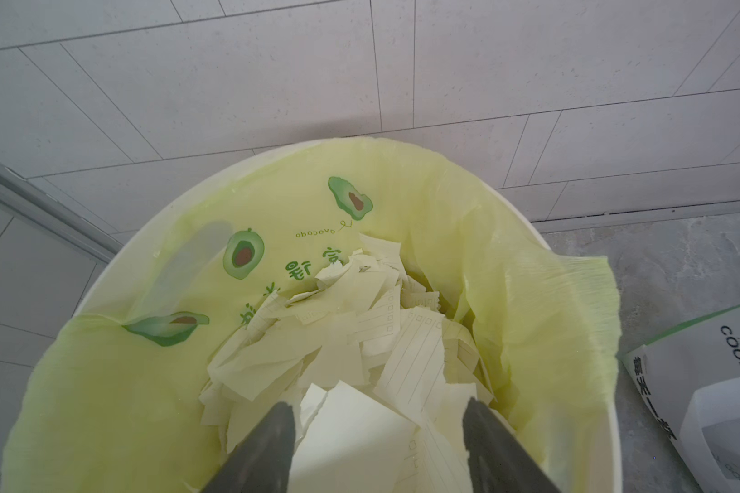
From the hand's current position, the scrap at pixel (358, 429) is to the left.
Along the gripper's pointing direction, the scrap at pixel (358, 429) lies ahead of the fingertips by 5.3 cm.
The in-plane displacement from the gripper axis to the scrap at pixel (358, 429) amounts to 1.4 cm left and 9.2 cm down.
